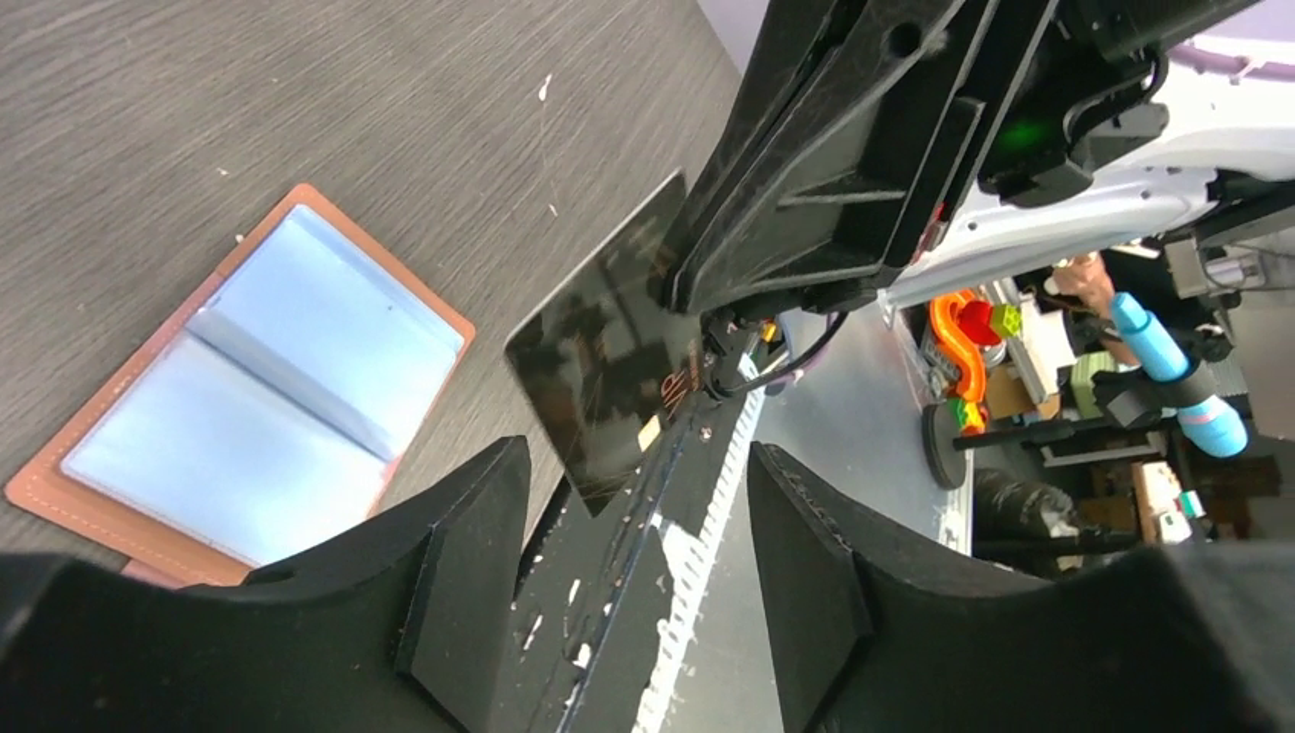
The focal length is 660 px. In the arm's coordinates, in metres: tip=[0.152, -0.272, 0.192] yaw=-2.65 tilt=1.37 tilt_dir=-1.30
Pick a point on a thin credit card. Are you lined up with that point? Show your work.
Thin credit card: pixel (605, 351)
Going straight down, the gripper lands at: (600, 458)
Gap right in the image: about -0.014 m
Gap up in the image: about 0.019 m
Image right, in the arm's axes = (cos(yaw), sin(yaw)) = (cos(-2.65), sin(-2.65)) = (-0.882, -0.472)
Image up, in the arm's axes = (-sin(yaw), cos(yaw)) = (0.472, -0.882)
Move = gap right * image right + gap up * image up = -0.014 * (-0.882, -0.472) + 0.019 * (0.472, -0.882) = (0.021, -0.010) m
New position = tip + move = (0.152, -0.272) + (0.021, -0.010) = (0.173, -0.282) m
Distance to move = sqrt(0.021^2 + (-0.010)^2) = 0.023 m
Lined up (within 0.02 m)? 0.023 >= 0.02, so no
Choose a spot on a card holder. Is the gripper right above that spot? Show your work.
Card holder: pixel (222, 458)
Going straight down, the gripper lands at: (600, 458)
Gap right in the image: about -0.040 m
Gap up in the image: about 0.023 m
Image right, in the arm's axes = (cos(yaw), sin(yaw)) = (cos(-2.65), sin(-2.65)) = (-0.882, -0.472)
Image up, in the arm's axes = (-sin(yaw), cos(yaw)) = (0.472, -0.882)
Move = gap right * image right + gap up * image up = -0.040 * (-0.882, -0.472) + 0.023 * (0.472, -0.882) = (0.046, -0.001) m
New position = tip + move = (0.152, -0.272) + (0.046, -0.001) = (0.198, -0.273) m
Distance to move = sqrt(0.046^2 + (-0.001)^2) = 0.046 m
Lined up (within 0.02 m)? 0.046 >= 0.02, so no
